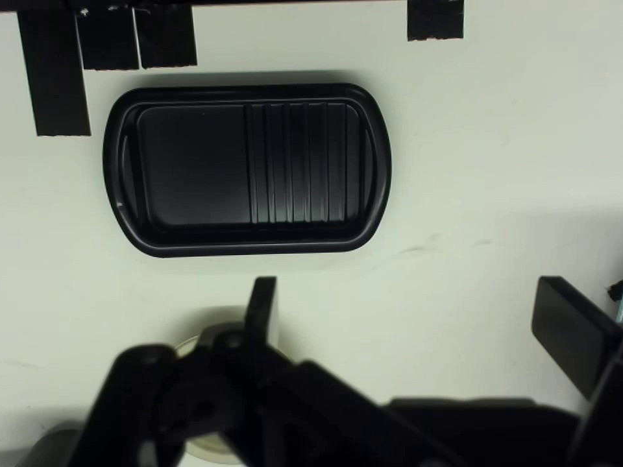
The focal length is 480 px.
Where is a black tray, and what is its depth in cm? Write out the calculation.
Pixel: (248, 167)
Endpoints: (104, 173), (390, 167)
Apparent size = √((390 - 104)² + (173 - 167)²) = 286 px
True size ≈ 25.5 cm
Depth = focal length × true size / apparent size = 480 × 25.5 / 286 = 42.8 cm
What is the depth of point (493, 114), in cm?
43.8
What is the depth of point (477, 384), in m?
0.532
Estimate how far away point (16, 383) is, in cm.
51.9
